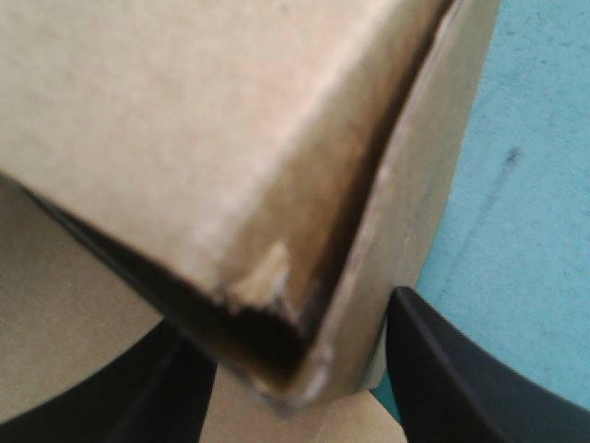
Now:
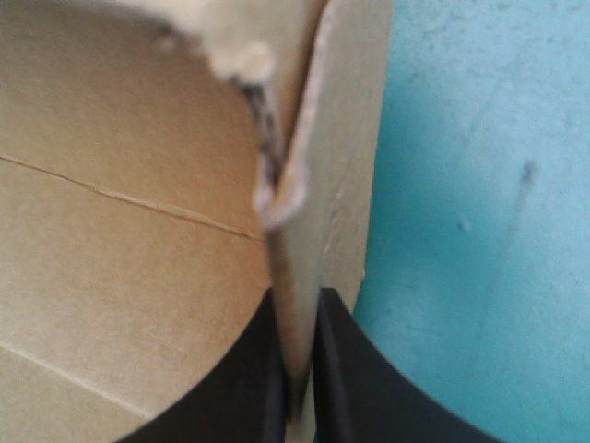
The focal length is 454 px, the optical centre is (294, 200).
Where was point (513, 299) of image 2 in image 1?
[484, 260]
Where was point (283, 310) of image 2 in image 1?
on the gripper
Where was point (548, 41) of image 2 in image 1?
[542, 62]
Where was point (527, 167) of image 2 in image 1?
[513, 151]
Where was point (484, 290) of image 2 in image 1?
[459, 248]
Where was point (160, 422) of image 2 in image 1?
on the gripper
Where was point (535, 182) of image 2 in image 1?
[517, 163]
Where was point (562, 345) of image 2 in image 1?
[524, 309]
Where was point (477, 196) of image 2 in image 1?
[466, 167]
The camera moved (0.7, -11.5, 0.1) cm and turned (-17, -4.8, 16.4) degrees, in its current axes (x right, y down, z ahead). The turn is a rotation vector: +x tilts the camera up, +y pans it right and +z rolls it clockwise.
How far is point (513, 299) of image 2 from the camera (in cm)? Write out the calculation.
Same point in image 1: (484, 260)
Lens distortion: small
Without the rotation = (484, 260) rotated by (17, 4.8, -16.4) degrees = (525, 60)
Shift in y = 60 - 299 = -239 px
Pixels from centre = 60 - 200 = -140 px
Depth = (focal length * move down - pixels from centre * move ahead) / shift = (454 * (-11.5) - (-140) * 0.1) / (-239) = (-5221 - (-14)) / (-239) = -5207 / (-239) = 21.8 cm
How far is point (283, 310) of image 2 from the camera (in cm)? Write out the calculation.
Same point in image 1: it moves with the camera, so can't triangulate
Estimated depth ~ 9.0 cm
